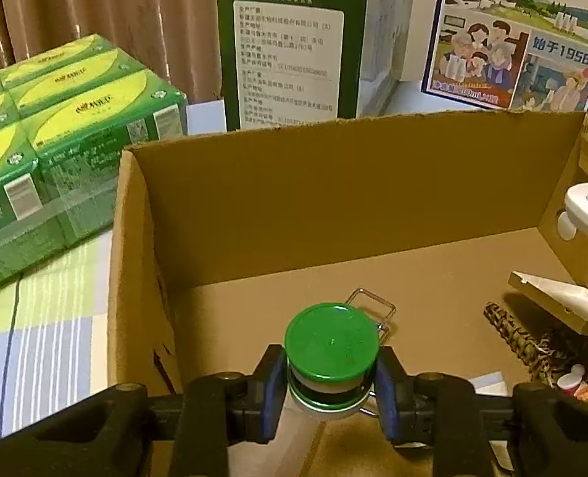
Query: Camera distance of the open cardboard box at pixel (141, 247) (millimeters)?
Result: About 216 millimeters.
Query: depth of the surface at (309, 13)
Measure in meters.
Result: About 0.320 meters.
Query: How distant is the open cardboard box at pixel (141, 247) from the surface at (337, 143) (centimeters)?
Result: About 13.0 centimeters.
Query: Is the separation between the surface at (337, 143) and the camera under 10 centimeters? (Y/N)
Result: N.
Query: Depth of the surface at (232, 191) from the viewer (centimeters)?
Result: About 28.1 centimeters.
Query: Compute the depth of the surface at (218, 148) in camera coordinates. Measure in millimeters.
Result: About 257 millimeters.
